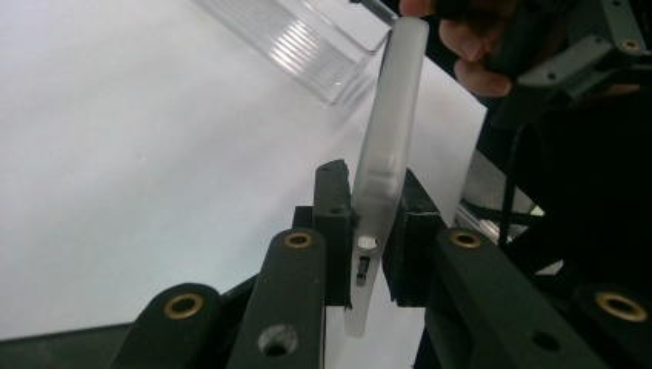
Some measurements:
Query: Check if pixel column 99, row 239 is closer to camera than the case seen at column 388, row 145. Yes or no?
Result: No.
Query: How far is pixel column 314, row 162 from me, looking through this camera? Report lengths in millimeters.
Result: 300
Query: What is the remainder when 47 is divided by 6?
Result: 5
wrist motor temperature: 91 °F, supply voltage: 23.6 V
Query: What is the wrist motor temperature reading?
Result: 91 °F
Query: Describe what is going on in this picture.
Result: A black gripper holds a thin, translucent whitish object with small cutouts in its edge over a white surface. A clear, ribbed plastic container is near the top. At the upper right, part of a person's hand can be seen beside more black equipment.
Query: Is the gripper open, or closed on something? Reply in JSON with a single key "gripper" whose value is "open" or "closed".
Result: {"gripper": "closed"}
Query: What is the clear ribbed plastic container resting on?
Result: A white surface
